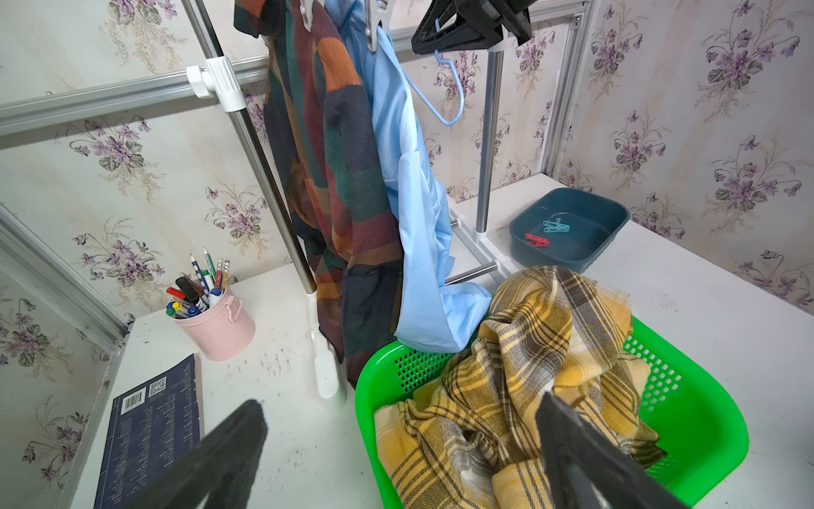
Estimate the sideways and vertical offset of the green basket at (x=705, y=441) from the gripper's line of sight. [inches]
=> About 12.3 in to the right and 8.2 in down.
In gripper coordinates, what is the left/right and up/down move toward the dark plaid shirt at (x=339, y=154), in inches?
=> The sideways and vertical offset from the gripper's axis to the dark plaid shirt at (x=339, y=154) is 2.0 in to the left and 1.9 in up.
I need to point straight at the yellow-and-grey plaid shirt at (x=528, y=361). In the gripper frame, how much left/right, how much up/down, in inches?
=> To center the yellow-and-grey plaid shirt at (x=528, y=361) on the tool axis, the gripper moves 5.7 in to the right and 6.5 in down.
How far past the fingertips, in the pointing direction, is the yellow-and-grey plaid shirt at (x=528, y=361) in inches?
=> Around 6.9 in forward.
